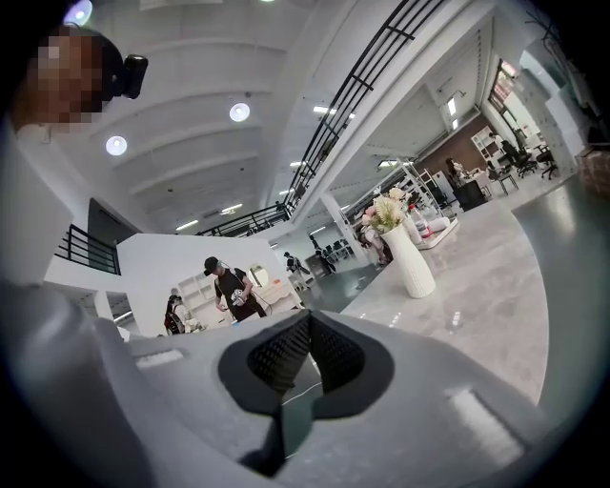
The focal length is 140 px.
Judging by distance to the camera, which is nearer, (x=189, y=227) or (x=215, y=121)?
(x=215, y=121)

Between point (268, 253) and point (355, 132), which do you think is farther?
point (268, 253)

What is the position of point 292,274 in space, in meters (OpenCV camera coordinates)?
(-0.613, 1.314, 5.354)

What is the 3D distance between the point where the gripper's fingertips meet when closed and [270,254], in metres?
3.93

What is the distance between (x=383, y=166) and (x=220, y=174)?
657.6cm

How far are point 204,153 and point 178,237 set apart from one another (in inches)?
143.41

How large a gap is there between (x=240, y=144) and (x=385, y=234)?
6.66 metres

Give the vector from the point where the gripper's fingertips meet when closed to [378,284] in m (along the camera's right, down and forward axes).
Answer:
(0.363, 0.171, 0.566)

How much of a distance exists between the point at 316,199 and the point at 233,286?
346.5cm

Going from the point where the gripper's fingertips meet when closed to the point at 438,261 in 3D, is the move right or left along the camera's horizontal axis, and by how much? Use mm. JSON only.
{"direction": "right", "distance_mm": 557}

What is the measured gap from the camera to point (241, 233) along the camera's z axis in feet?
19.07

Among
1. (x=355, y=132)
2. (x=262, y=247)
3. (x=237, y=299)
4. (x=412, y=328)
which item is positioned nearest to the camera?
(x=412, y=328)

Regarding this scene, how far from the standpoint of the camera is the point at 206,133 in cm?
375.5

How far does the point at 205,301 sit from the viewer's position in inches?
106.93

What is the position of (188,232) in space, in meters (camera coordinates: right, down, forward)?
(-7.062, -0.481, 7.067)

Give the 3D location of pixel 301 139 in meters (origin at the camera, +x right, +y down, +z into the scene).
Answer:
(-0.292, -4.373, 5.537)

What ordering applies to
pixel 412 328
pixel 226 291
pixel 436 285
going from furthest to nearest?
pixel 226 291
pixel 436 285
pixel 412 328

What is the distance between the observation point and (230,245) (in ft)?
11.38

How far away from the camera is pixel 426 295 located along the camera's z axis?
365 millimetres

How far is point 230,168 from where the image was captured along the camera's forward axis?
5651 millimetres

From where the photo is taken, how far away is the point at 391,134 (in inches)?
116.66

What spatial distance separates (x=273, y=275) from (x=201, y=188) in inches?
219.65

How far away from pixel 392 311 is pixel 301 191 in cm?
512.3

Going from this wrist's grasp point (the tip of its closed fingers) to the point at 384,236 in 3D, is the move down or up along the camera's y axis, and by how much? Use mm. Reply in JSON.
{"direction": "up", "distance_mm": 64}

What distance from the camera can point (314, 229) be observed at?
260.52 inches

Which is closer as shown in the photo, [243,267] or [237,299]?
[237,299]

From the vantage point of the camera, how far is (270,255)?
12.667 feet
